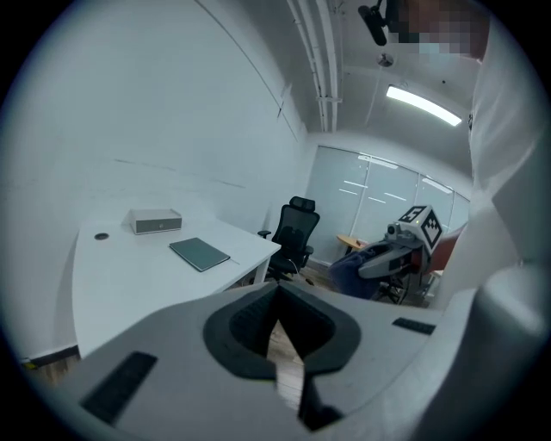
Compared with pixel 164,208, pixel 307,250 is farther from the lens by 2.1 feet.
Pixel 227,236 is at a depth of 2.2 feet.
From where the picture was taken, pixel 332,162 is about 6.7 feet away.
